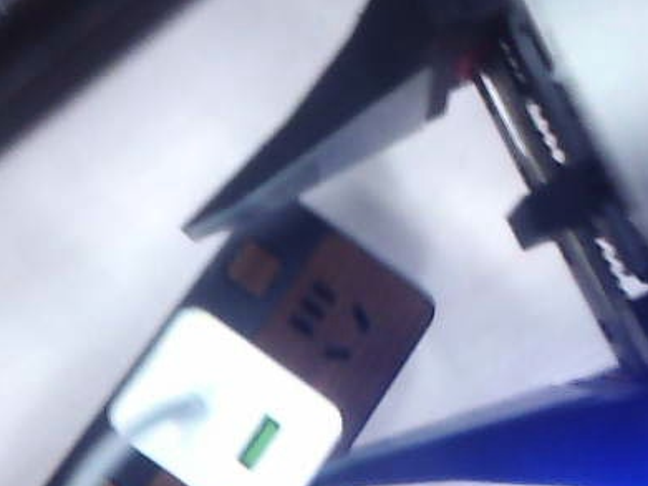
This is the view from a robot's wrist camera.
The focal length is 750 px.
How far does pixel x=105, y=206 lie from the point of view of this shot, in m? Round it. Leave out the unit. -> 0.26
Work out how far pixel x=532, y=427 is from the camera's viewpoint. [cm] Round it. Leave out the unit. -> 15
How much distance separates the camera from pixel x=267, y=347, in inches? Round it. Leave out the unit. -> 9
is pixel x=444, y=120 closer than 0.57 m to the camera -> yes
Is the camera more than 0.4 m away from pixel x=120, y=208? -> no
